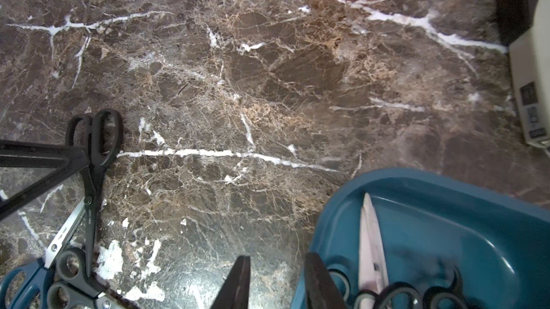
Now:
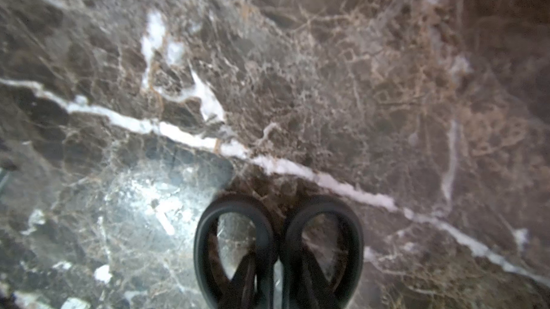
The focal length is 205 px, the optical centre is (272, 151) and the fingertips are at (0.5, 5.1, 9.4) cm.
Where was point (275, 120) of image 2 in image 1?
[180, 136]
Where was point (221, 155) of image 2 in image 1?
[165, 155]
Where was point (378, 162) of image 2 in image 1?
[220, 138]
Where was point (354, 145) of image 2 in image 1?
[209, 135]
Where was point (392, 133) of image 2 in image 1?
[221, 126]
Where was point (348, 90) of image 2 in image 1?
[202, 117]
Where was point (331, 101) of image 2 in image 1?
[197, 123]
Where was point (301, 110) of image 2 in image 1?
[188, 130]
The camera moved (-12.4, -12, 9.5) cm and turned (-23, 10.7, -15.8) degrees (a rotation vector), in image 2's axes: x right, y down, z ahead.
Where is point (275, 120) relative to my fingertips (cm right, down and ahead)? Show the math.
Match in image 1: (180, 136)
Lens distortion: small
With the camera's turn undone = (180, 136) rotated by (23, -10.7, 15.8) degrees = (132, -1)
Disparity in x = 132 - 275 = -143 px
Pixels from centre = 132 - 272 = -140 px
Depth = (focal length * move right - pixels from centre * move ahead) / disparity = (205 * (-12.4) - (-140) * 9.5) / (-143) = (-2542 - (-1330)) / (-143) = -1212 / (-143) = 8.5 cm
Right of the camera = (x - centre x) * depth / focal length = (275 - 272) * 8.5 / 205 = 0.1 cm
Down from the camera = (y - centre y) * depth / focal length = (120 - 151) * 8.5 / 205 = -1.3 cm
From the fingertips = (right, down, depth) - fingertips = (0.1, -1.3, 8.5) - (0.5, 5.1, 9.4) = (-0.4, -6.4, -0.9) cm
Is that point where the fingertips would close? no
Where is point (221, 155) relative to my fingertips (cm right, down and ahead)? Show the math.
Match in image 1: (165, 155)
Lens distortion: small
With the camera's turn undone = (165, 155) rotated by (23, -10.7, 15.8) degrees = (110, 19)
Disparity in y = 19 - 155 = -136 px
Pixels from centre = 19 - 151 = -132 px
Depth = (focal length * move down - pixels from centre * move ahead) / disparity = (205 * (-12) - (-132) * 9.5) / (-136) = (-2460 - (-1254)) / (-136) = -1206 / (-136) = 8.9 cm
Right of the camera = (x - centre x) * depth / focal length = (221 - 272) * 8.9 / 205 = -2.2 cm
Down from the camera = (y - centre y) * depth / focal length = (155 - 151) * 8.9 / 205 = 0.2 cm
From the fingertips = (right, down, depth) - fingertips = (-2.2, 0.2, 8.9) - (0.5, 5.1, 9.4) = (-2.7, -4.9, -0.5) cm
Is that point where the fingertips would close? no
